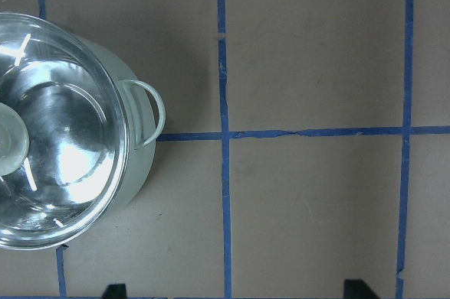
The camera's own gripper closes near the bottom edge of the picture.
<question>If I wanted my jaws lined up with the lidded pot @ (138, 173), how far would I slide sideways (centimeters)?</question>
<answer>left by 9.3 centimeters</answer>
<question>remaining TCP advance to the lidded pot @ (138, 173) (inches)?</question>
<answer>10.2 inches</answer>
